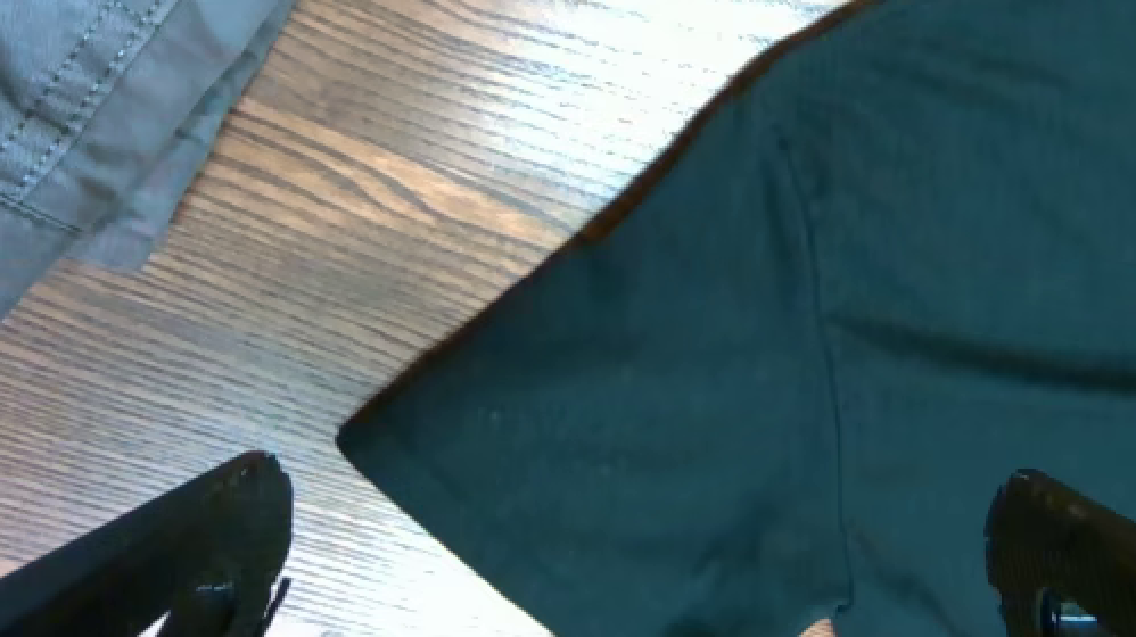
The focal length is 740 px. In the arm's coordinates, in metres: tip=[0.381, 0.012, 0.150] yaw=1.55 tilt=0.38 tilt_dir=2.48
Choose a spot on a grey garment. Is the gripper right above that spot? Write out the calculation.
Grey garment: at (92, 42)
Going straight down, the gripper lands at: (530, 262)
Error right in the picture ≈ -0.099 m
Error up in the picture ≈ 0.063 m
Picture right, in the arm's axes = (cos(yaw), sin(yaw)) = (cos(1.55), sin(1.55)) = (0.021, 1.000)
Picture up, in the arm's axes = (-sin(yaw), cos(yaw)) = (-1.000, 0.021)
Move = error right × picture right + error up × picture up = -0.099 × (0.021, 1.000) + 0.063 × (-1.000, 0.021) = (-0.065, -0.098) m
Goal = tip + move = (0.381, 0.012) + (-0.065, -0.098) = (0.316, -0.086) m
Distance to move = √((-0.065)² + (-0.098)²) = 0.118 m
Lined up (within 0.02 m)? 0.118 ≥ 0.02, so no
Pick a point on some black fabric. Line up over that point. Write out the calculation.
Black fabric: at (989, 258)
Going straight down, the gripper lands at: (530, 262)
Error right in the picture ≈ 0.177 m
Error up in the picture ≈ -0.003 m
Picture right, in the arm's axes = (cos(yaw), sin(yaw)) = (cos(1.55), sin(1.55)) = (0.021, 1.000)
Picture up, in the arm's axes = (-sin(yaw), cos(yaw)) = (-1.000, 0.021)
Move = error right × picture right + error up × picture up = 0.177 × (0.021, 1.000) + (-0.003) × (-1.000, 0.021) = (0.007, 0.177) m
Goal = tip + move = (0.381, 0.012) + (0.007, 0.177) = (0.388, 0.189) m
Distance to move = √(0.007² + 0.177²) = 0.177 m
Already lined up (within 0.02 m)? 0.177 ≥ 0.02, so no
